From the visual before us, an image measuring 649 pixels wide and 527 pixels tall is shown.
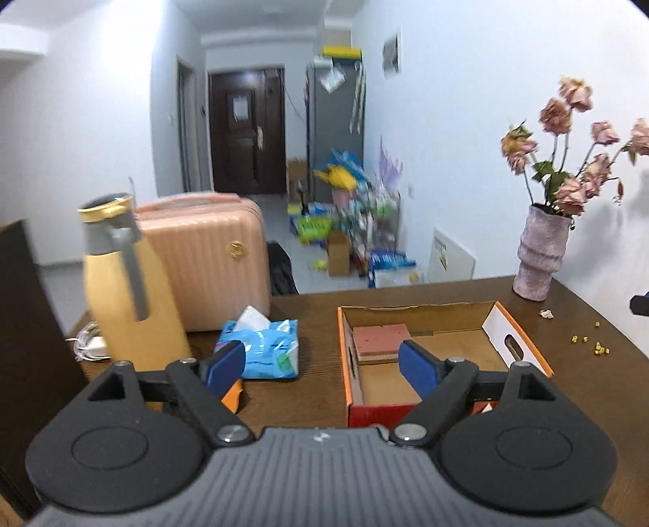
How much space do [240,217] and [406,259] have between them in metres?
1.715

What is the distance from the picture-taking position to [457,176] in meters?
1.366

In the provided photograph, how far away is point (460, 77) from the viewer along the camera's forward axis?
1.145m

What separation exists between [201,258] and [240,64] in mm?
4653

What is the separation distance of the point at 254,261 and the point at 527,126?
1.034 meters

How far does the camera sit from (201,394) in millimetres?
74

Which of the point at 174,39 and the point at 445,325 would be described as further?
the point at 174,39

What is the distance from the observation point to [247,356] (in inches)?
17.90

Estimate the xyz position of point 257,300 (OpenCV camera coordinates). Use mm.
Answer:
(-121, 55, 549)

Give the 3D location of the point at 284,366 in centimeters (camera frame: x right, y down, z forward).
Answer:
(-6.1, 15.1, 45.7)

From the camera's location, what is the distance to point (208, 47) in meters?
3.415

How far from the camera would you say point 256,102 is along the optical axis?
4112 millimetres

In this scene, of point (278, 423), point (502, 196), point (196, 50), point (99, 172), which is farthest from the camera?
point (196, 50)

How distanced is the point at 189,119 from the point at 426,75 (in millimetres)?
3208

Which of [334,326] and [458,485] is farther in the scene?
[334,326]

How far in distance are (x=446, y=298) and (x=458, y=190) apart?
90.5cm

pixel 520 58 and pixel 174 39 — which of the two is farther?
pixel 174 39

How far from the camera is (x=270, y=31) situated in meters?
3.328

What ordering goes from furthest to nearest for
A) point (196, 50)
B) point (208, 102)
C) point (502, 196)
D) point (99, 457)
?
1. point (208, 102)
2. point (196, 50)
3. point (502, 196)
4. point (99, 457)

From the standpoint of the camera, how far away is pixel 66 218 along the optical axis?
88.40 inches

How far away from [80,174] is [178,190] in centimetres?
117.4

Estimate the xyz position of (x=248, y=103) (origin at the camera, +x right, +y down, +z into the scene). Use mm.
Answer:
(-1169, -2594, 4096)

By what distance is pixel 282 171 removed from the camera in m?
4.672
